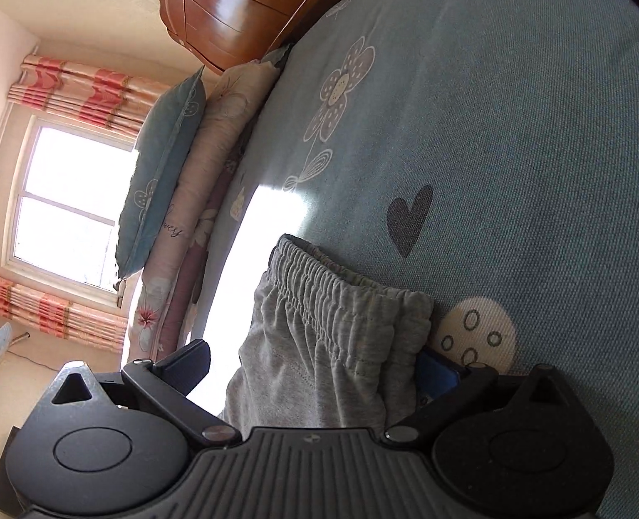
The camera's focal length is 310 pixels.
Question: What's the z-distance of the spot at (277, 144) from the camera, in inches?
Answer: 20.0 in

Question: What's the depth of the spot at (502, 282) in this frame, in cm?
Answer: 10.8 cm

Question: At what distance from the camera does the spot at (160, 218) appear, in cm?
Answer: 86.1 cm

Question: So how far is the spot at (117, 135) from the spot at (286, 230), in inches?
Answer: 98.7 in

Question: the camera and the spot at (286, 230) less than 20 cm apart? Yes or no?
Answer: no

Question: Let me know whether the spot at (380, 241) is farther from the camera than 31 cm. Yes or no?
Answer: no

